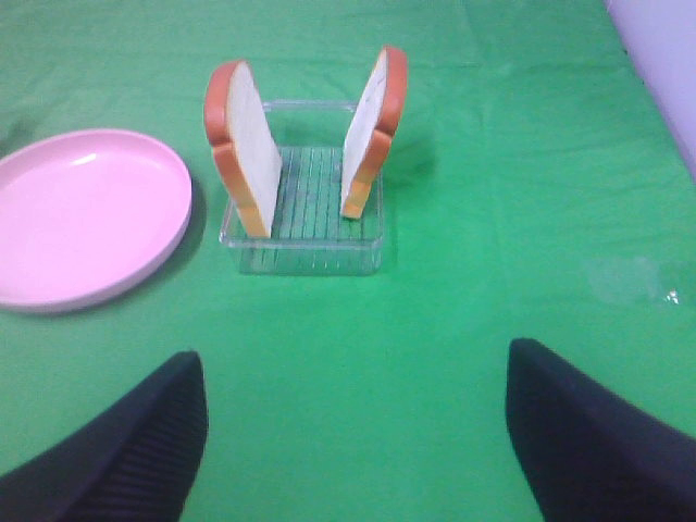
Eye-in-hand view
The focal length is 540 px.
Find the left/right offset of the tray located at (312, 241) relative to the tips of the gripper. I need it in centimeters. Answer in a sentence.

Seen from the wrist camera, the tray located at (312, 241) is offset from the fingertips by 2.2 centimeters left.

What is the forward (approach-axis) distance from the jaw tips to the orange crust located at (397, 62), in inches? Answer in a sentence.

Depth-wise, along the approach, the orange crust located at (397, 62) lies in front of the fingers by 14.7 inches.

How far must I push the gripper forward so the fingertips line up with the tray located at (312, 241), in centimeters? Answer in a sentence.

Along the gripper's pointing direction, the tray located at (312, 241) lies ahead of the fingertips by 30.6 centimeters.

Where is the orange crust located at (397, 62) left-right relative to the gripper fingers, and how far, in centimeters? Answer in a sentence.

Measured sideways from the fingers, the position of the orange crust located at (397, 62) is 4.9 centimeters right.

